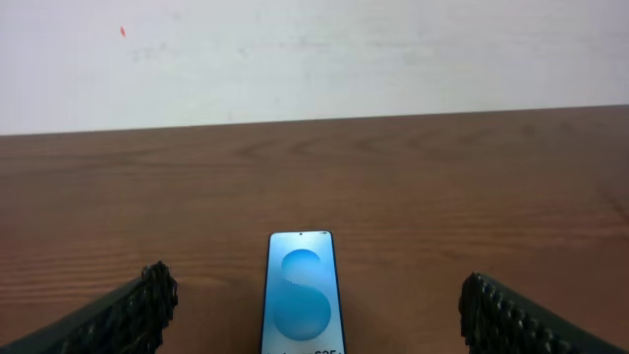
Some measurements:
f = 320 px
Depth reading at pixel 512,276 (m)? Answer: 0.344 metres
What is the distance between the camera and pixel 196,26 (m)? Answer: 0.496 metres
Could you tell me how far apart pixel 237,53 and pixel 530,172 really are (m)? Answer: 0.509 metres
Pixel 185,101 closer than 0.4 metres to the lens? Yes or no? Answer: no
